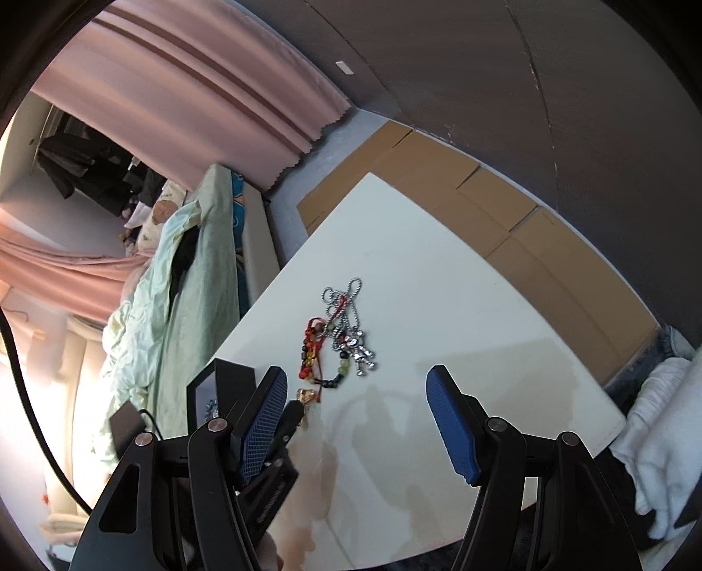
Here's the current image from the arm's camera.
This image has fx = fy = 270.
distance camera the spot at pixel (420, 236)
Approx. 23.4 cm
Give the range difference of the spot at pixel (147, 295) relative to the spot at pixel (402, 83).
Approx. 35.6 cm
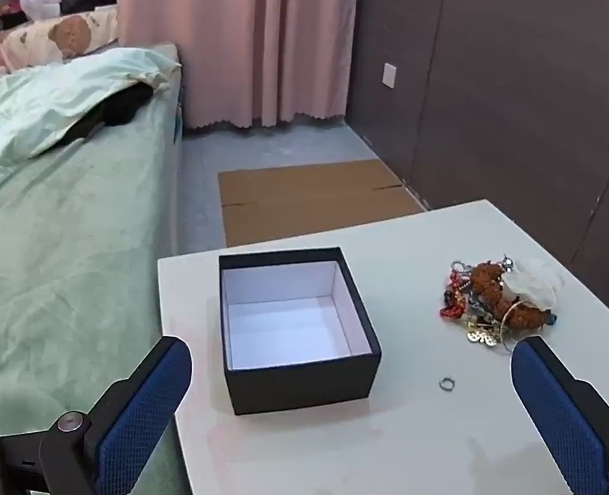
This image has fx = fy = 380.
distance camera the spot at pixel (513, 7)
Approx. 70.6 cm
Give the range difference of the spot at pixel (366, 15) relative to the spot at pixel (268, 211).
Approx. 20.4 cm
